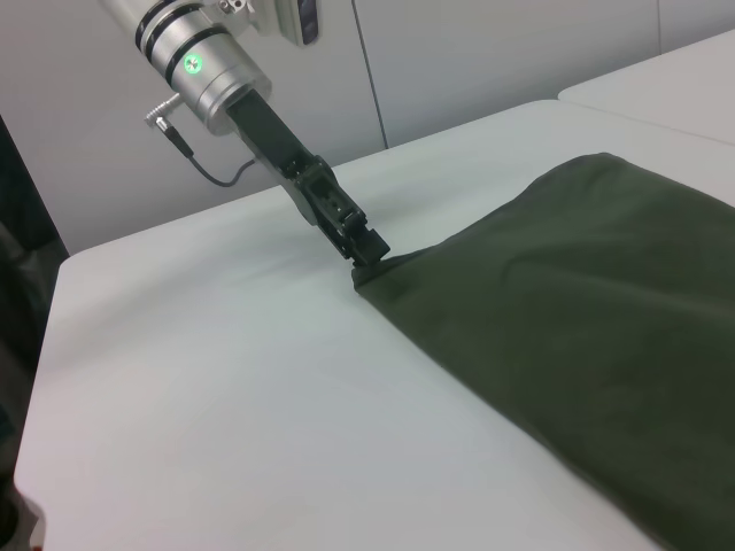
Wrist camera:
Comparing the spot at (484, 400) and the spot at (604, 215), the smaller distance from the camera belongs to the spot at (484, 400).
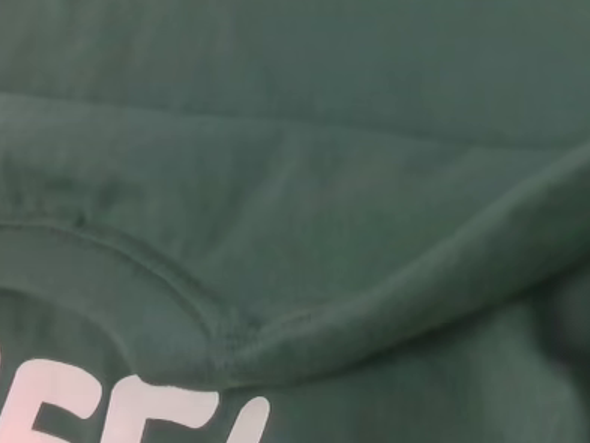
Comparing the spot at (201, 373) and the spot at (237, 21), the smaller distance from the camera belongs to the spot at (201, 373).
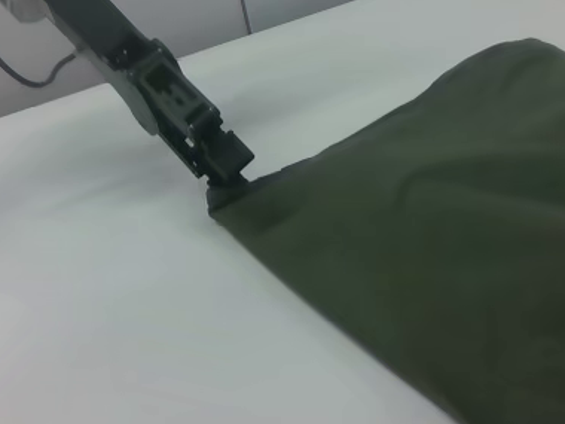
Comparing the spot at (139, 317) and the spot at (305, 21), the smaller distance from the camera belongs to the spot at (139, 317).
